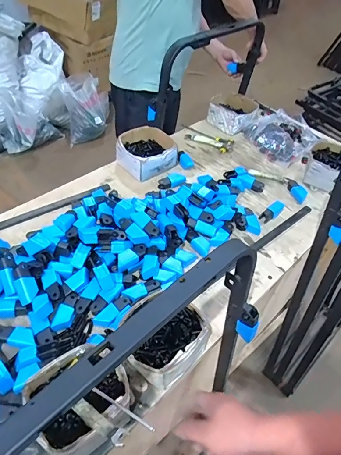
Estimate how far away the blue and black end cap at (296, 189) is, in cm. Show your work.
Edge pixels: (285, 178), (305, 200)
True size ≈ 8.9 cm
Size in the image = √((305 − 285)² + (200 − 178)²) = 30 px
Focal length ≈ 350 px
Distance from the camera = focal length × true size ÷ size in the image = 350 × 8.9 ÷ 30 = 103.8 cm
